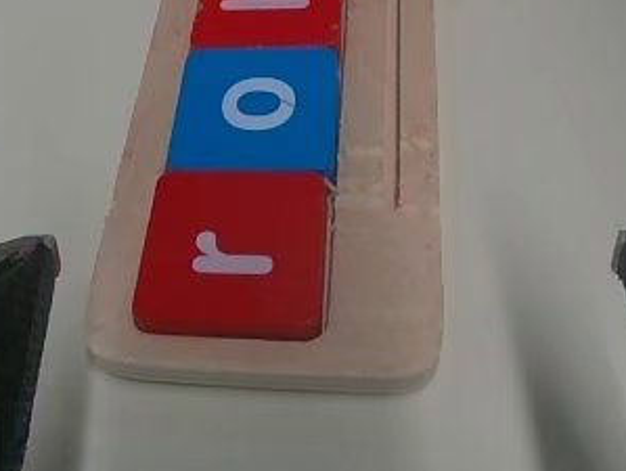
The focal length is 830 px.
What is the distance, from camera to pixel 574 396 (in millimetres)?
131

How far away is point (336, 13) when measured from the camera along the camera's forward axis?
0.543 ft

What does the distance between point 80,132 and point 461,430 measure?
0.094 m

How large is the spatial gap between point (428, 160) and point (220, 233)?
1.57 inches

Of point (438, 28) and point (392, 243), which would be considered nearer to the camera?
point (392, 243)

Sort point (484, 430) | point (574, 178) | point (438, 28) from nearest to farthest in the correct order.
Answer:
point (484, 430)
point (574, 178)
point (438, 28)

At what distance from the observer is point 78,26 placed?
0.605 ft

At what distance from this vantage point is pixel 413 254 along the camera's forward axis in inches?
5.45

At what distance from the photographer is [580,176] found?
0.153 meters

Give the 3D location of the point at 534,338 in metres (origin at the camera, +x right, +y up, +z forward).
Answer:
(0.036, -0.017, 0.136)

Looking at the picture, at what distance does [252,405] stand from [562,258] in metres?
0.058

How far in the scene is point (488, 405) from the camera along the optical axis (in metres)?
0.131

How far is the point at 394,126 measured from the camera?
0.154 m

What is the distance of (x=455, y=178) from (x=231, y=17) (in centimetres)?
5.6

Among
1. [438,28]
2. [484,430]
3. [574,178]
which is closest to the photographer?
[484,430]

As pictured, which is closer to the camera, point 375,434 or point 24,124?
point 375,434

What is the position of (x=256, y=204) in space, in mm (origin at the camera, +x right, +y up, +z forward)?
(-10, 5, 141)

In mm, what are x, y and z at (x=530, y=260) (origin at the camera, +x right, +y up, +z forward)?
(37, -4, 144)

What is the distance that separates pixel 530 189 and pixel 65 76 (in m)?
0.099

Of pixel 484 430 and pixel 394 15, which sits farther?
pixel 394 15

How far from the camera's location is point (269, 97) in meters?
0.154

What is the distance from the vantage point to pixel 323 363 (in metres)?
0.129

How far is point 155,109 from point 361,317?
0.201 ft
